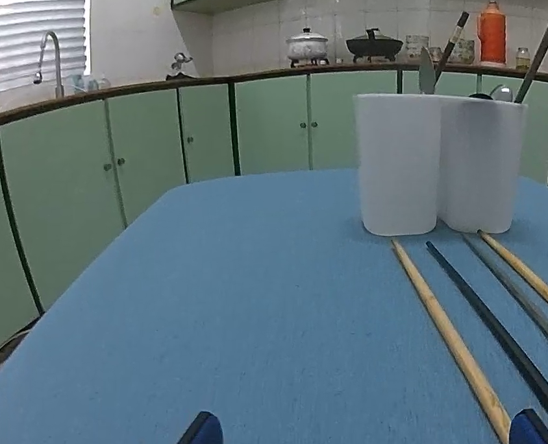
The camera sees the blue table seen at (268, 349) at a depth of 20 cm.
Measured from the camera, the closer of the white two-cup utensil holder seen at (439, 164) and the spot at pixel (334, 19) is the white two-cup utensil holder seen at (439, 164).
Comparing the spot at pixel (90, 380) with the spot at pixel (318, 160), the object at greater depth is the spot at pixel (318, 160).
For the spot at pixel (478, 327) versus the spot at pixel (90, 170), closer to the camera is the spot at pixel (478, 327).
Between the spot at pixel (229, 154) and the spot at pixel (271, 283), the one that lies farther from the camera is the spot at pixel (229, 154).
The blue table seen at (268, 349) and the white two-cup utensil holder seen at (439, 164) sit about 22 cm from each other.
